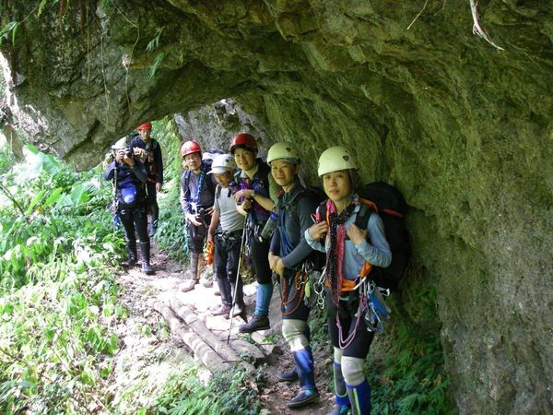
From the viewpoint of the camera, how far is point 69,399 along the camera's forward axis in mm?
7078

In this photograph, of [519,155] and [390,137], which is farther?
[390,137]

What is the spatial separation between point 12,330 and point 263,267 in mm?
4364

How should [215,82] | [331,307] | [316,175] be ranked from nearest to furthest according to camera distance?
[331,307]
[215,82]
[316,175]

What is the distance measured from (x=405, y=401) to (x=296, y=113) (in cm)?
376

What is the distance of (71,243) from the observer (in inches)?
418

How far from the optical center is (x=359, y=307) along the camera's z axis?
4.71 metres

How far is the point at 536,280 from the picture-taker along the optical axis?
3.42 metres

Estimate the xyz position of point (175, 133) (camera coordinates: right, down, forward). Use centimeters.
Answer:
(-267, -197, 1320)

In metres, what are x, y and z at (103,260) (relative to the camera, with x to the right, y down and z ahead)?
(-3.47, 1.06, 9.99)

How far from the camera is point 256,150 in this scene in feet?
22.8

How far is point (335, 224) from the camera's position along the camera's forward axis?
4855 mm

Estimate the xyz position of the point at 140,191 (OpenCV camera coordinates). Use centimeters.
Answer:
(-279, -33, 1023)

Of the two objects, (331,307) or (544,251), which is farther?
(331,307)

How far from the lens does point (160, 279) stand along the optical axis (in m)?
10.3

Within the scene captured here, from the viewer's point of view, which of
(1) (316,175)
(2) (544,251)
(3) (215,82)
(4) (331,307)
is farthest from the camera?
(1) (316,175)

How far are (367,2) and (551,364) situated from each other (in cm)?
270

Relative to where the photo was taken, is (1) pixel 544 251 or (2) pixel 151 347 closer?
(1) pixel 544 251

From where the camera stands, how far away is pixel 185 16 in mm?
4387

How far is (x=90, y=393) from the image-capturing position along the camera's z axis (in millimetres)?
7309

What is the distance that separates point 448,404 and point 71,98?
494 cm

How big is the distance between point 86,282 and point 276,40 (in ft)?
20.6

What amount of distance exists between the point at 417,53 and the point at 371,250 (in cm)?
192
